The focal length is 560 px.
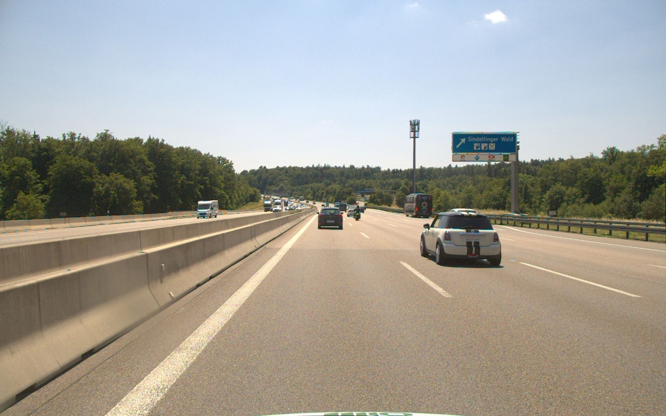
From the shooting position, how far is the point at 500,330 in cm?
706

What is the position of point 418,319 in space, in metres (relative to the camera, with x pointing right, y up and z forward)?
(1.12, -1.53, 7.82)

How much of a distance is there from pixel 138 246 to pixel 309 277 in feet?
13.8

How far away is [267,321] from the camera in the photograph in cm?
758

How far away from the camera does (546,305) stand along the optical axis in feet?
29.7

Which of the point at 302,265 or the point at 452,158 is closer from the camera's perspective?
the point at 302,265

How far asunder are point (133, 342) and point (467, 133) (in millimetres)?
56178

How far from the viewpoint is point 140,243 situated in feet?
43.9

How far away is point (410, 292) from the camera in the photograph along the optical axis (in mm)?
10149

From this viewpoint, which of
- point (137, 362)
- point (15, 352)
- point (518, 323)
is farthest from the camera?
point (518, 323)

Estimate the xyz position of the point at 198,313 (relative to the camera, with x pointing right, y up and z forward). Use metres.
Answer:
(-2.02, -1.50, 8.11)

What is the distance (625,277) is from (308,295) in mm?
7877

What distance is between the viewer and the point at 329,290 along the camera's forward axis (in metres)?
10.3

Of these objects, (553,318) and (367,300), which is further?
(367,300)

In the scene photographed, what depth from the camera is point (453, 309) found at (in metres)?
8.54

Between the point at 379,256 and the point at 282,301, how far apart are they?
8.86m

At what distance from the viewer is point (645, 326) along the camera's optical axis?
753cm

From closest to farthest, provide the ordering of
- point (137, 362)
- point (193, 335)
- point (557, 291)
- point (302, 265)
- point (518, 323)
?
point (137, 362) < point (193, 335) < point (518, 323) < point (557, 291) < point (302, 265)

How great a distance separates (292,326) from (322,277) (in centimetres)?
509

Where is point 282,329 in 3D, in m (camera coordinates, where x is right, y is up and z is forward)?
(-0.70, -1.51, 7.09)

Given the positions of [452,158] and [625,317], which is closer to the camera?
[625,317]

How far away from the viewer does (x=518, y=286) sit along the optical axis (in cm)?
1130

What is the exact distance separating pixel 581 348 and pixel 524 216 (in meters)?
54.1
